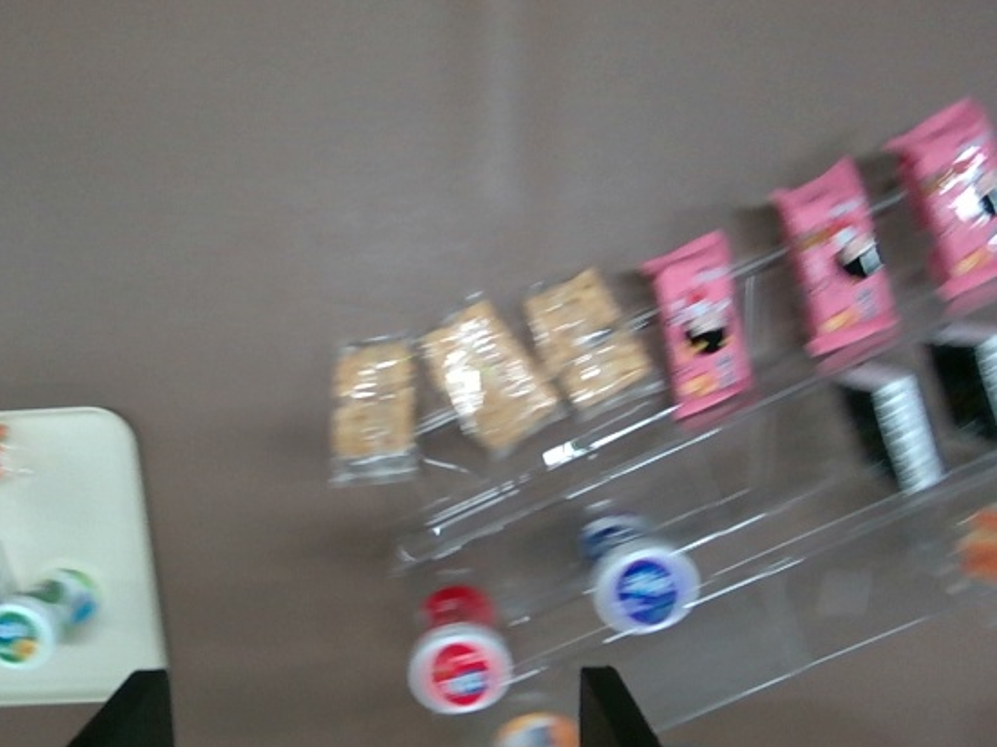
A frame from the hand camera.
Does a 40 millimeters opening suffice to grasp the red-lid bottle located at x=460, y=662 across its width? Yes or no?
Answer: No.
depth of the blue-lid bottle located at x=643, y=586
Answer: That's 419 millimeters.
